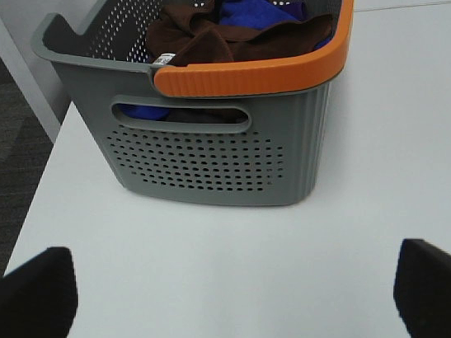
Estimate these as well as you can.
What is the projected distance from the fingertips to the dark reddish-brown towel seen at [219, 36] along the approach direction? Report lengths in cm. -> 39.0 centimeters
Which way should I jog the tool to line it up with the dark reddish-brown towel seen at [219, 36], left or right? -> left
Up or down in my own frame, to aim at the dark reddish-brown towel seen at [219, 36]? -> up
